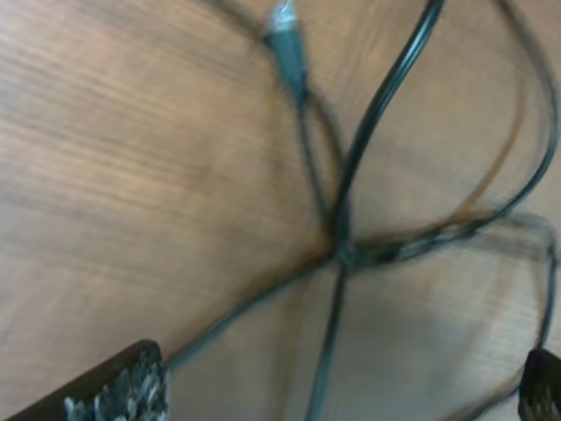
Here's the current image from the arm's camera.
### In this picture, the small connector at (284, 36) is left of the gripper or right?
left

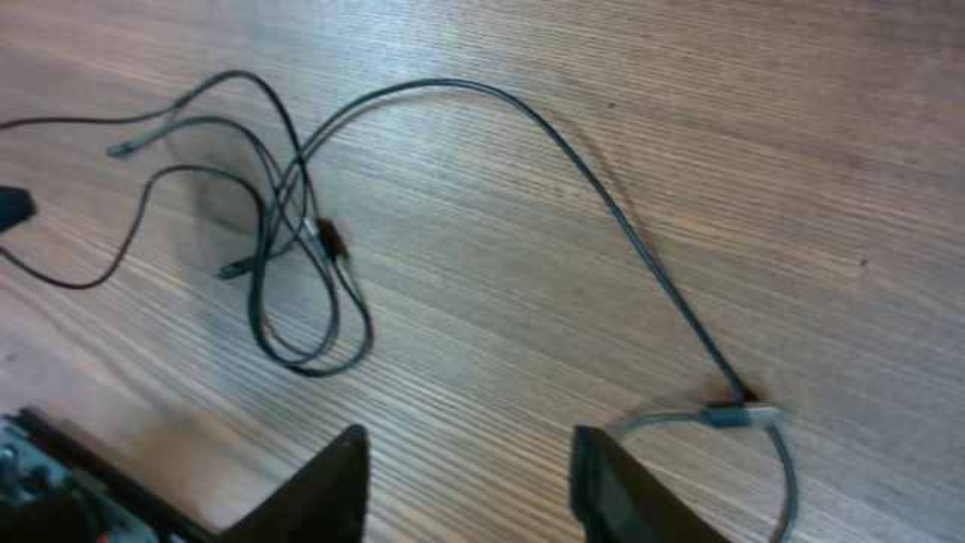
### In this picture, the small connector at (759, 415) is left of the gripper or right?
right

